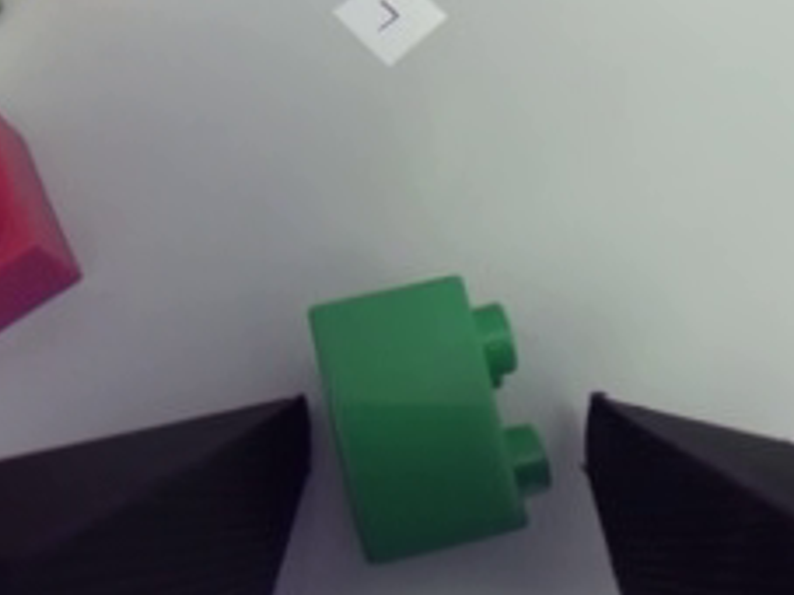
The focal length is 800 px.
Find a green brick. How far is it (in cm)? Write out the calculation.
Location: (414, 432)
Edges: (399, 288), (463, 542)
Apparent span = √((463 − 399)² + (542 − 288)²) = 262 px
Actual span ≈ 3.1 cm
Depth = focal length × actual span ÷ apparent span = 800 × 3.1 ÷ 262 = 9.5 cm
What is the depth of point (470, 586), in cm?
11.1
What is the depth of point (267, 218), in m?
0.130
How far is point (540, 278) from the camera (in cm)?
12.9
